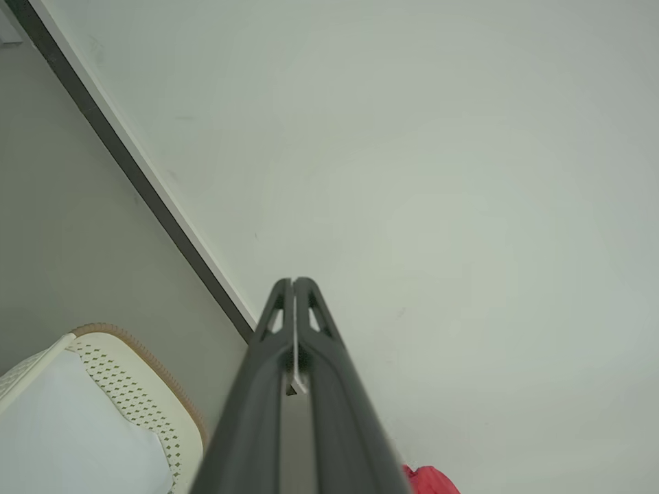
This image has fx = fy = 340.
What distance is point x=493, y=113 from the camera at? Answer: ~631 millimeters.
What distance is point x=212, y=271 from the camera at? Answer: ~791 millimeters.
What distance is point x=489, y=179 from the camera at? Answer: ~688 millimeters.
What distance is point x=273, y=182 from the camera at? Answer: ~696 millimeters.
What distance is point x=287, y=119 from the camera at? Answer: ~638 millimeters.
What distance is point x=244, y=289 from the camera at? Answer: ~833 millimeters.
